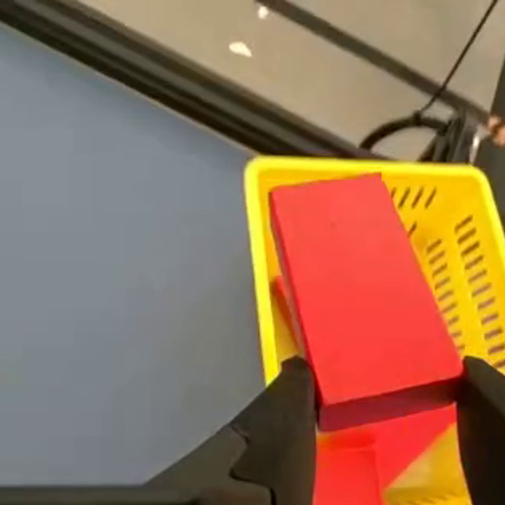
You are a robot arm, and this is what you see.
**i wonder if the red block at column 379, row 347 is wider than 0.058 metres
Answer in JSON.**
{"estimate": false}

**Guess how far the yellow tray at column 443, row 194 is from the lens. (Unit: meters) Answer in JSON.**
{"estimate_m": 0.248}

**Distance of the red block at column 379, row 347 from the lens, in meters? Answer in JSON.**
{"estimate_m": 0.105}

